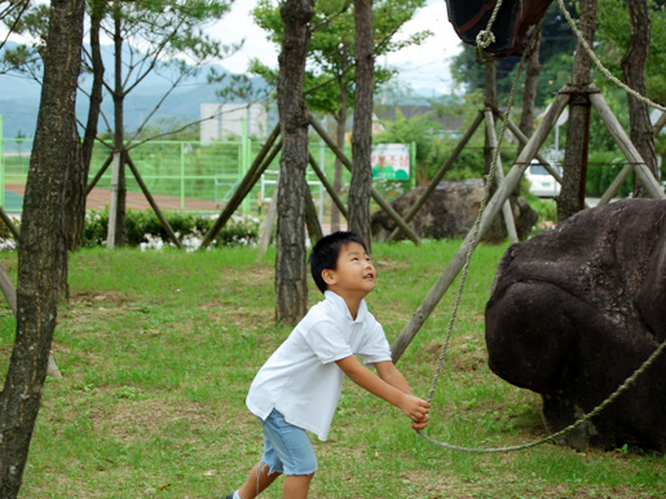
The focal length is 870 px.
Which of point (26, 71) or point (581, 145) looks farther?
point (26, 71)

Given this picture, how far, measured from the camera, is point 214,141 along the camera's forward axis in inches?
1069

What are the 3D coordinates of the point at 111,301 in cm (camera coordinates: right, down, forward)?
(-223, 53, 878)

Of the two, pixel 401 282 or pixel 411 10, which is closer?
pixel 401 282

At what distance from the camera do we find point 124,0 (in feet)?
18.2

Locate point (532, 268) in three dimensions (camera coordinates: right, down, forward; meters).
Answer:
(1.02, 0.10, 4.49)

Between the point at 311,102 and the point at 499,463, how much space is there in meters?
14.2

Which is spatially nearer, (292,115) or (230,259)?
(292,115)

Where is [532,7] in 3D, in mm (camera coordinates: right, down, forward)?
(893, -1088, 3913)

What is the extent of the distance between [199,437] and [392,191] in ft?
58.9

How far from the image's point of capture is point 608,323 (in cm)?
418

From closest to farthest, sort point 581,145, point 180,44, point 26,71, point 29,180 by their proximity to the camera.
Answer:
1. point 29,180
2. point 581,145
3. point 26,71
4. point 180,44

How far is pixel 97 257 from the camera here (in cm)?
1119

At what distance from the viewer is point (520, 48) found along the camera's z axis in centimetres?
399

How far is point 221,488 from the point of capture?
13.3 ft

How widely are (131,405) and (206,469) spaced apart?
123 centimetres

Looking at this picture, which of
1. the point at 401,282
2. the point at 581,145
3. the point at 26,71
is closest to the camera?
the point at 581,145

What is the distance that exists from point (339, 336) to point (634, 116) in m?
6.21

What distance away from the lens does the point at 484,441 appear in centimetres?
476

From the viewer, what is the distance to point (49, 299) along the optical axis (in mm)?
2985

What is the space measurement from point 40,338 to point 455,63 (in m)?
44.4

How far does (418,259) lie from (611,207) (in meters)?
6.49

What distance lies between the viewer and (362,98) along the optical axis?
33.5 ft
